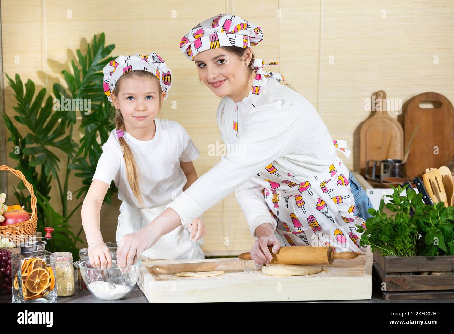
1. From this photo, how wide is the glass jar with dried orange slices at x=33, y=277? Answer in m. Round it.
roughly 0.14 metres
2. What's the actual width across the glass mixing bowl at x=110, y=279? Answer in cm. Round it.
roughly 17 centimetres
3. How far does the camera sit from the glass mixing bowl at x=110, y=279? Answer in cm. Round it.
roughly 227 centimetres
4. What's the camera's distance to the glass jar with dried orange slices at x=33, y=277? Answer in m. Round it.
roughly 2.24 metres
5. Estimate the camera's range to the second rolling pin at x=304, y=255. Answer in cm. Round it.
roughly 245 centimetres
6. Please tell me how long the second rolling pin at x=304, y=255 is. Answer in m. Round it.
roughly 0.41 metres
